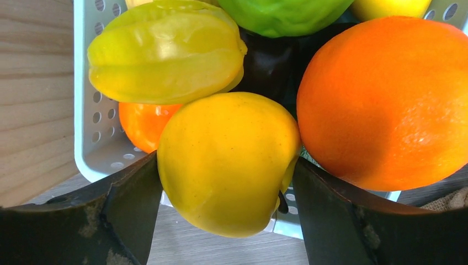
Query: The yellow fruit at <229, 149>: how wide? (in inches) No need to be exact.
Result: roughly 3 inches
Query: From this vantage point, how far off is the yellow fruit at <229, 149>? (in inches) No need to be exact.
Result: roughly 4 inches
